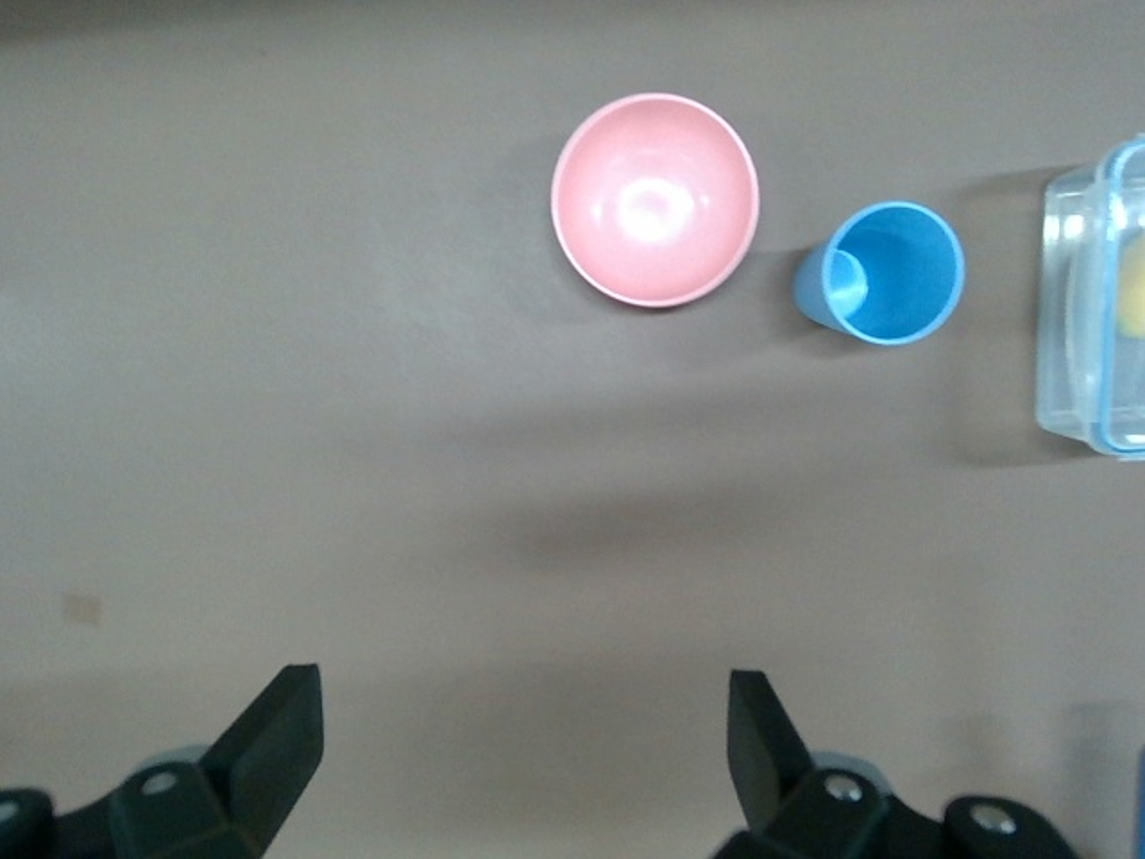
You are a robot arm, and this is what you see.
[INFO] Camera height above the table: 52 centimeters
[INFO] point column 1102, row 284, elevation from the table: 8 centimeters
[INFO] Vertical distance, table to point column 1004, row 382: 0 centimeters
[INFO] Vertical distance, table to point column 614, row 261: 2 centimeters
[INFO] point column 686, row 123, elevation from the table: 4 centimeters
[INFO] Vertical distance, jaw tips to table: 37 centimeters
